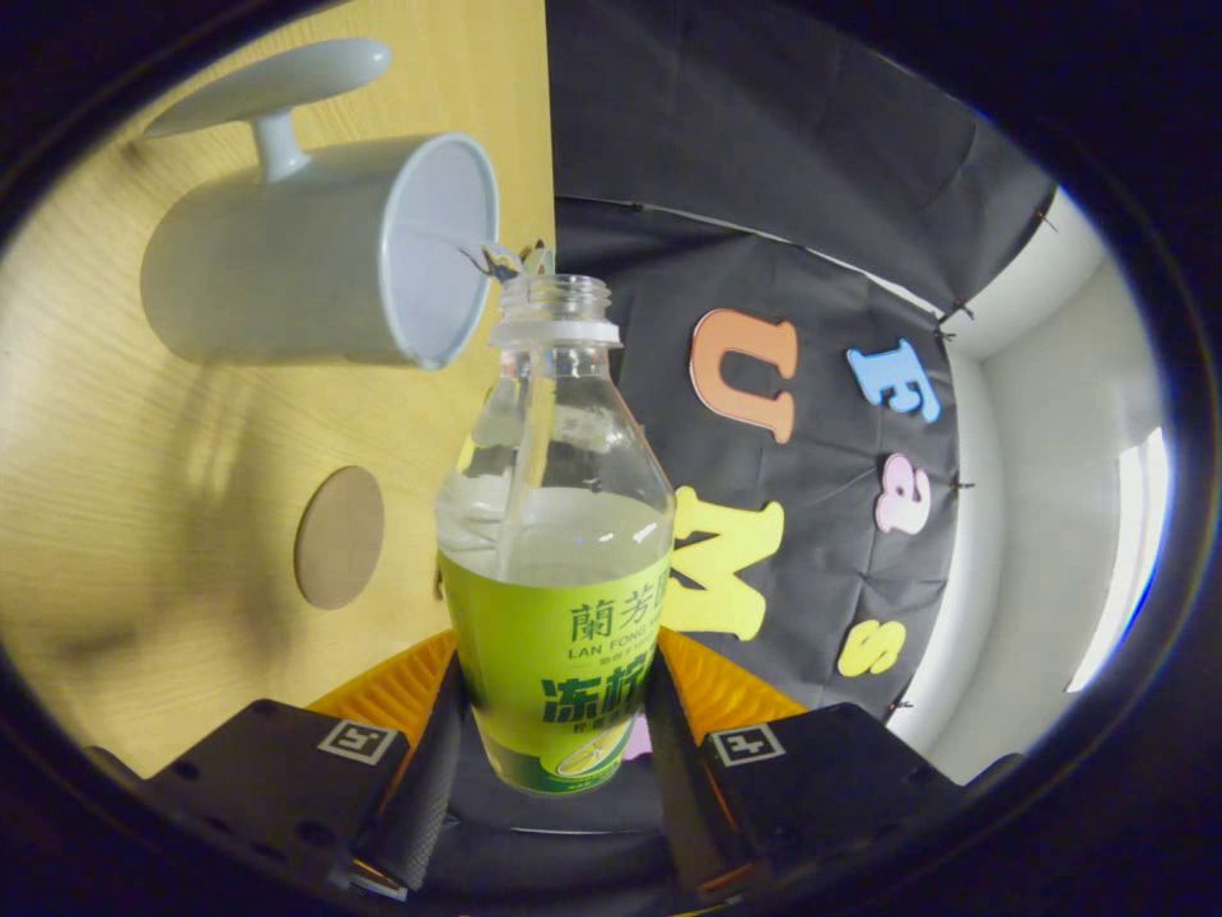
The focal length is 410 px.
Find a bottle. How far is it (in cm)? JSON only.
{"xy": [554, 494], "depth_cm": 8.7}
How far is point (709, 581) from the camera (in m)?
0.760
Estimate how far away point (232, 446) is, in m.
0.153
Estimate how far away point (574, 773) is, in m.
0.106
